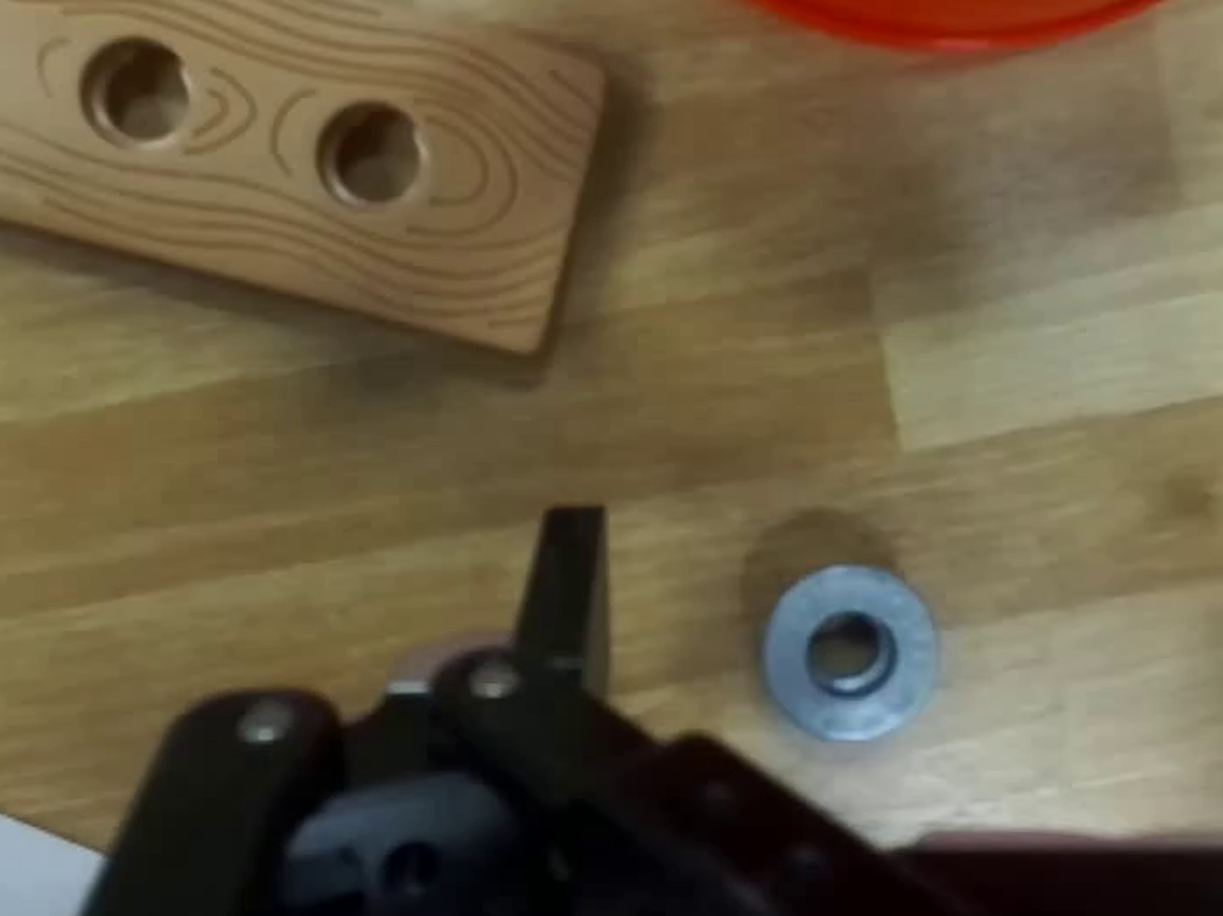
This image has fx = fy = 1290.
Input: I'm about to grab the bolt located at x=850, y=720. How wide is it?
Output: The bolt located at x=850, y=720: about 23 mm.
